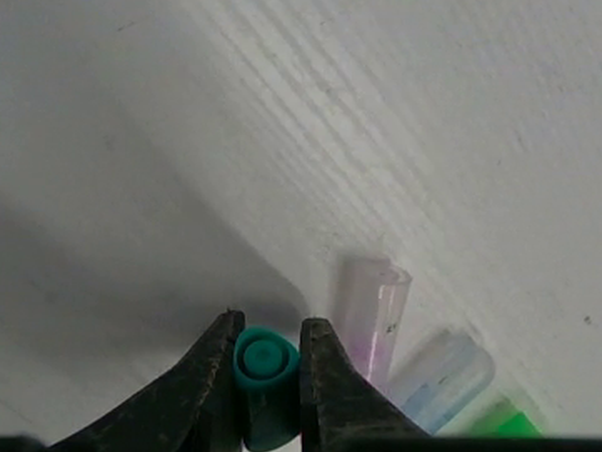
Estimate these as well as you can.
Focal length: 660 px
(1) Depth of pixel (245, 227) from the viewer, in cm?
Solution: Roughly 14.2 cm
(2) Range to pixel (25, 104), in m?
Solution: Roughly 0.123 m
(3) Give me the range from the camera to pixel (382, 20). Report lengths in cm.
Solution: Roughly 13.5 cm
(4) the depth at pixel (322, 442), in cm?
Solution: Roughly 7.7 cm
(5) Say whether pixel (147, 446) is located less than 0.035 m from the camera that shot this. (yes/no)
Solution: No
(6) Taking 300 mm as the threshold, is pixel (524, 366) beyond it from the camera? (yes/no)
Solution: No
